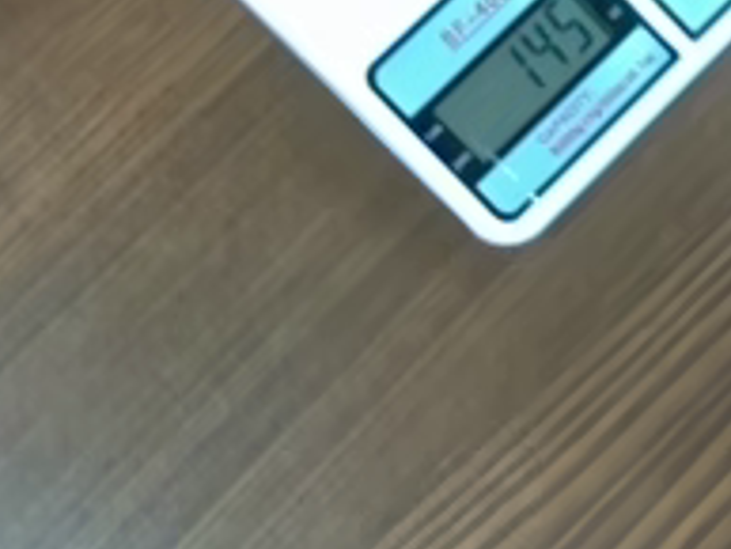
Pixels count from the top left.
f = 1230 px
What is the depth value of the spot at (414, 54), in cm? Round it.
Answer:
Approx. 33 cm
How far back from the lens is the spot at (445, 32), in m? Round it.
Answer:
Approx. 0.33 m
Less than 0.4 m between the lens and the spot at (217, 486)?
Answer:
Yes
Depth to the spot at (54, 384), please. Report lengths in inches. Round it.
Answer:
Approx. 13 in
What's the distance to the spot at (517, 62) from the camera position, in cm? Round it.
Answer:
Approx. 33 cm
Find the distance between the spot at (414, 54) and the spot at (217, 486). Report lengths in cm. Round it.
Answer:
Approx. 13 cm
